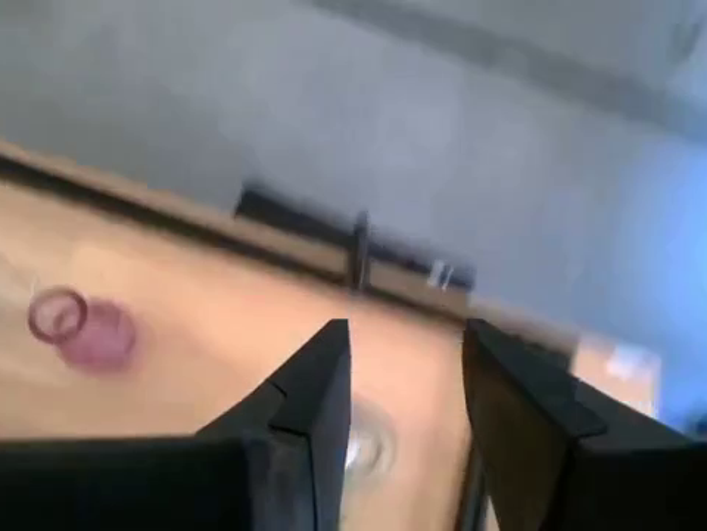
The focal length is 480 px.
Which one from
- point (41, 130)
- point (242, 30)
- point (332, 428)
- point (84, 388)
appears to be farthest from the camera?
point (242, 30)

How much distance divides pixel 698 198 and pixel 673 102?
0.40 meters

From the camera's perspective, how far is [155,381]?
422mm

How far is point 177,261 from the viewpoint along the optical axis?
456mm

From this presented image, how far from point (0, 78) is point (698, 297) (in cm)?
230.3

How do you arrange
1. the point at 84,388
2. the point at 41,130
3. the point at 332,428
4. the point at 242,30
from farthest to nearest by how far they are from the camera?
1. the point at 242,30
2. the point at 41,130
3. the point at 84,388
4. the point at 332,428

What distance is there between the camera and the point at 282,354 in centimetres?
44.5

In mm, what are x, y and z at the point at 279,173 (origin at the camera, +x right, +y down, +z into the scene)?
(-228, -282, 1460)

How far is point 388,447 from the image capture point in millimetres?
434

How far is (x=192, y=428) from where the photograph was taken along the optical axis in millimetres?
415

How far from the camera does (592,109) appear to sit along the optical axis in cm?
171.5

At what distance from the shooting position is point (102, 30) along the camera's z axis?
153.3 centimetres

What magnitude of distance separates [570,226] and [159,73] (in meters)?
1.42

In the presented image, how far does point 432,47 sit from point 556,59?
48.1 cm

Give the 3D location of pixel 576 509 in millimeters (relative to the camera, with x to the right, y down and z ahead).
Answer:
(29, 31, 60)

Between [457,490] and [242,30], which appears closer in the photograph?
[457,490]

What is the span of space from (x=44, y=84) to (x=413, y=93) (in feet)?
3.82

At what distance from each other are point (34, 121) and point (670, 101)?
86.39 inches

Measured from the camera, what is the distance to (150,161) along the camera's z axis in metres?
1.41

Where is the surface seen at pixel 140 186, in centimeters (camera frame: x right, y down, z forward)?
(-20.9, -7.8, 46.7)

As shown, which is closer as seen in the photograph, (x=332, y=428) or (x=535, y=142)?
(x=332, y=428)

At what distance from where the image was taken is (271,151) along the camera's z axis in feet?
4.86

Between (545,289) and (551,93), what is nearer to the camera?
(545,289)
